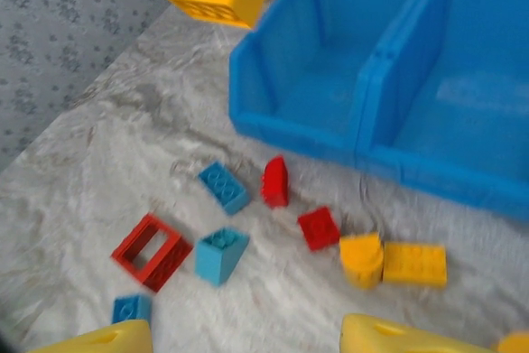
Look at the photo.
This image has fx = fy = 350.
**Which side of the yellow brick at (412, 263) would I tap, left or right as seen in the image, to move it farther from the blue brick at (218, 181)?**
left

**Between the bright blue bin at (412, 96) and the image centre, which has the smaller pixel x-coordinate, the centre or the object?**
the centre

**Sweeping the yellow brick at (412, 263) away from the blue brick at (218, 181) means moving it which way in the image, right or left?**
right

